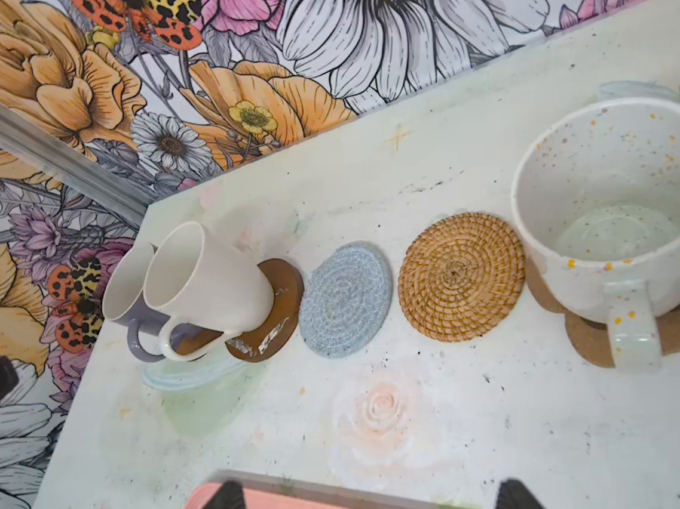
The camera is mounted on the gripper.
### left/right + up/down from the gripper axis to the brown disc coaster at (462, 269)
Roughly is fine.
Right by 0.08 metres, down by 0.06 metres.

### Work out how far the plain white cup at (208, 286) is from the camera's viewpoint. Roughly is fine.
0.35 metres.

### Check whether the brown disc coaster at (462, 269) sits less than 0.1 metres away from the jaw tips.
No.

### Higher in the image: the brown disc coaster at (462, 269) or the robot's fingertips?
The brown disc coaster at (462, 269).

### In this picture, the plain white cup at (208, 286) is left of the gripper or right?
Left.

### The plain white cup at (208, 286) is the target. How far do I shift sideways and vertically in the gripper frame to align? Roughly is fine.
Left by 0.14 metres, down by 0.08 metres.

